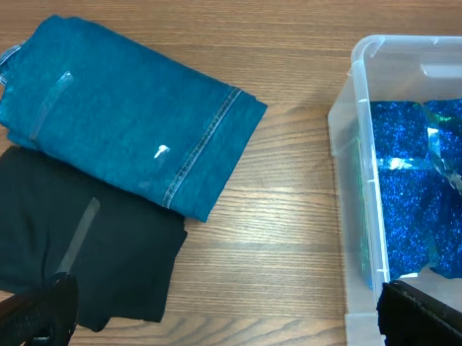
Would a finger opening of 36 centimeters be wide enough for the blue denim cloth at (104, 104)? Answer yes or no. yes
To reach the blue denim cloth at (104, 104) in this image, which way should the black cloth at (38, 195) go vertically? up
